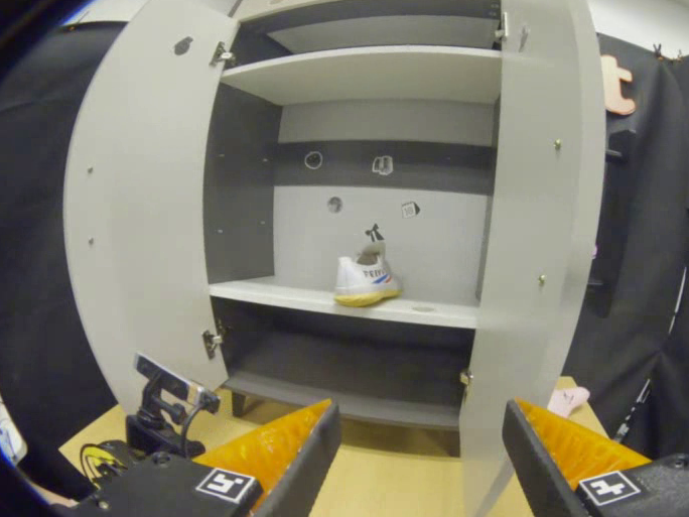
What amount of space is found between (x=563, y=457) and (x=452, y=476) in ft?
1.656

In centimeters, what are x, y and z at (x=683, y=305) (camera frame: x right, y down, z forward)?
(105.9, 14.9, 58.3)

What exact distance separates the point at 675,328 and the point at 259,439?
1223 millimetres

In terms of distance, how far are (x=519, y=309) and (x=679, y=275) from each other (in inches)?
39.22

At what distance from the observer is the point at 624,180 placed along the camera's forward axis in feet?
2.196

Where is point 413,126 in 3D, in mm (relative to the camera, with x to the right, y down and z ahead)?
(134, -328, 638)

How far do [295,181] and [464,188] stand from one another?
0.389 metres

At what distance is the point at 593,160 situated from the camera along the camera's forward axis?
11.2 cm

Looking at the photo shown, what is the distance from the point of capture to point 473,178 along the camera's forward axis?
2.036 ft

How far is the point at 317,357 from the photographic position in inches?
26.22

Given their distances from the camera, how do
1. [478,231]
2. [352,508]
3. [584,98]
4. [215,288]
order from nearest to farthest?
[584,98] < [352,508] < [215,288] < [478,231]

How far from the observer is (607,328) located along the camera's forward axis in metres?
0.758

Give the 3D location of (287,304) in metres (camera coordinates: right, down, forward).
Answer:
(-0.092, 0.081, 0.501)

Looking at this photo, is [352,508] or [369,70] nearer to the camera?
[352,508]

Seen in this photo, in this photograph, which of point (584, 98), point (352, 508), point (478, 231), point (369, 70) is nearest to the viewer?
point (584, 98)

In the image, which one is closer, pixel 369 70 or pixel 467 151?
pixel 369 70

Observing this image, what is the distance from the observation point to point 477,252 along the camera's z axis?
0.651m

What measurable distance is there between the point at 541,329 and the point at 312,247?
25.50 inches

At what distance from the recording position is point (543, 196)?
6.85 inches

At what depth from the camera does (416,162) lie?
25.71 inches

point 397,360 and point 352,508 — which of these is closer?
point 352,508

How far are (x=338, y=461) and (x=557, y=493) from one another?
556mm

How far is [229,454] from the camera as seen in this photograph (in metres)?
0.092
